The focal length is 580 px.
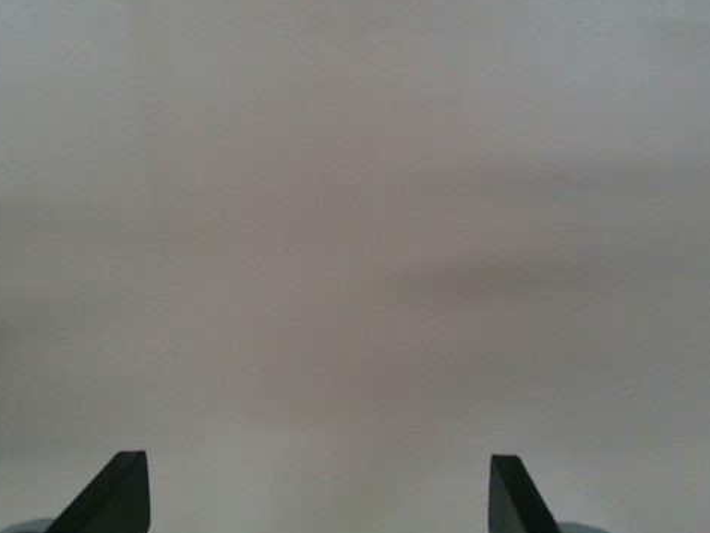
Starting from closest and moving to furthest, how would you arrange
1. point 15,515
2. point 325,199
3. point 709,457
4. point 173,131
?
point 173,131, point 325,199, point 15,515, point 709,457

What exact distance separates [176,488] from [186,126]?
0.39 meters

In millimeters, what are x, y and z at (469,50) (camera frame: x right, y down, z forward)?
(102, -192, 508)

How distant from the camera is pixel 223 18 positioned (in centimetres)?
47.9

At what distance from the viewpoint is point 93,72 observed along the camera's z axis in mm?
483

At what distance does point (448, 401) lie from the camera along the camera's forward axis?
24.88 inches

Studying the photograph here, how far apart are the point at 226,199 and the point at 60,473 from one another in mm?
349

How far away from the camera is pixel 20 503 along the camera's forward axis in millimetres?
620

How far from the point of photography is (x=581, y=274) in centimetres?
59.6

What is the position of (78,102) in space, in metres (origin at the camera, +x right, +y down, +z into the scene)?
(-0.234, -0.139, 0.490)

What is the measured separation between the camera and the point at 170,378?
1.929ft

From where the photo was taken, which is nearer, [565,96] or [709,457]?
[565,96]

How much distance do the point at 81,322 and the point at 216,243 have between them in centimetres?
15.3

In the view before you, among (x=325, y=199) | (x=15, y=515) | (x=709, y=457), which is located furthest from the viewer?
(x=709, y=457)

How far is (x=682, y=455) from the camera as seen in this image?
69.3 centimetres

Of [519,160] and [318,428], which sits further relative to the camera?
[318,428]

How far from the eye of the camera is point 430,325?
59.8 cm

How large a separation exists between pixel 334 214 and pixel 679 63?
0.35 meters

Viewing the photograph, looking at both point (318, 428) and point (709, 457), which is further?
point (709, 457)

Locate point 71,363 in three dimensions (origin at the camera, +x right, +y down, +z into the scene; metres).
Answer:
(-0.278, 0.095, 0.571)

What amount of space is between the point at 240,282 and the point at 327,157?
14.6 centimetres

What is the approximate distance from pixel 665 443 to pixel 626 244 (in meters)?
0.27

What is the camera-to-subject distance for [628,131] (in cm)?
54.9
